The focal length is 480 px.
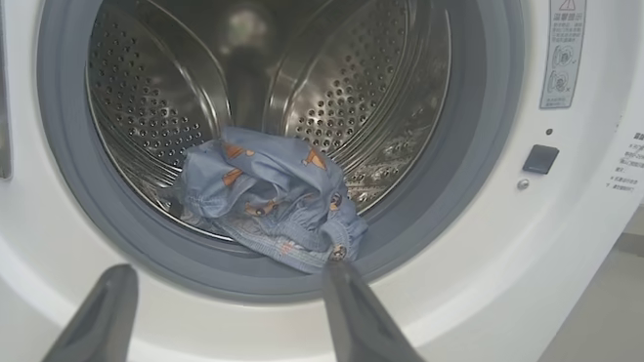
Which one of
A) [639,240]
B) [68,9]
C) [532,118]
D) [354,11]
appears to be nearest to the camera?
[68,9]

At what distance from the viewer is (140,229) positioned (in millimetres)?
346

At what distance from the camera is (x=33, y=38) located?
275 millimetres

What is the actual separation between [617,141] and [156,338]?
1.282ft

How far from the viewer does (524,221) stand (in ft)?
1.383

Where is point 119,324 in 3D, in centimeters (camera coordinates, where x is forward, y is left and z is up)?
(8.2, 3.7, -2.7)

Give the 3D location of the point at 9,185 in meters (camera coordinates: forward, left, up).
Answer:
(0.305, 0.219, -0.002)

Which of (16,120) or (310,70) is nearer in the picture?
(16,120)

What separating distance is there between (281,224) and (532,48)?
0.235 metres

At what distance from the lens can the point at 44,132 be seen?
29.9 cm

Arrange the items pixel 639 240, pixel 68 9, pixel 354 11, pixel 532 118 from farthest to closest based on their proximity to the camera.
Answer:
pixel 639 240 → pixel 354 11 → pixel 532 118 → pixel 68 9

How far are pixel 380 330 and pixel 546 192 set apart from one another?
1.219 feet

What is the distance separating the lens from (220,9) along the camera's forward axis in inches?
24.35

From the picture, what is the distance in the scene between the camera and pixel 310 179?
1.382 feet

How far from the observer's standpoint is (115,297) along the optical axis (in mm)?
84

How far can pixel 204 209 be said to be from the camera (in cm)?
43.3

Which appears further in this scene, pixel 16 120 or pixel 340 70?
pixel 340 70

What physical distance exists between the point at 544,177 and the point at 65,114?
14.19 inches

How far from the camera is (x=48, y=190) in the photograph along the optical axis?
12.36 inches

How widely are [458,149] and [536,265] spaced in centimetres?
12.3

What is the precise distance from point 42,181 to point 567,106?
1.260ft

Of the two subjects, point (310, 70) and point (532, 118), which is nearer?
point (532, 118)

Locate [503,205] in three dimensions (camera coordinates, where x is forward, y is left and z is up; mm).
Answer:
(410, -145, -21)
